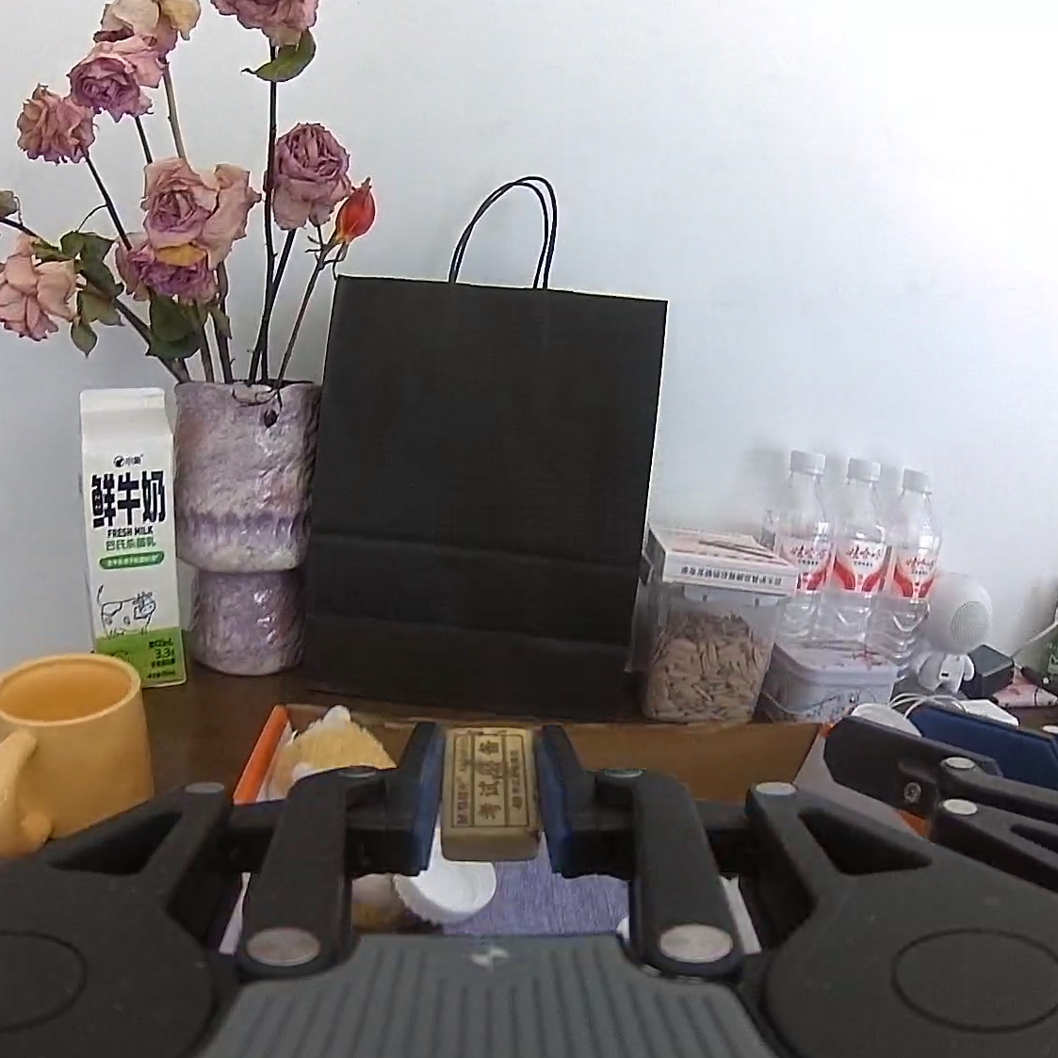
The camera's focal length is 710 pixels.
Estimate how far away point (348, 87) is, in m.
0.539
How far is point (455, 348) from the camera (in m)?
0.506
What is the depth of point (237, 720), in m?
0.493
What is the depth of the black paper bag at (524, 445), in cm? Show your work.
Real span ≈ 24.9 cm
Endpoints: (320, 425), (651, 458)
Span in the image = √((651 − 320)² + (458 − 425)²) = 333 px
Depth = focal length × real span / span in the image = 710 × 24.9 / 333 = 53.1 cm
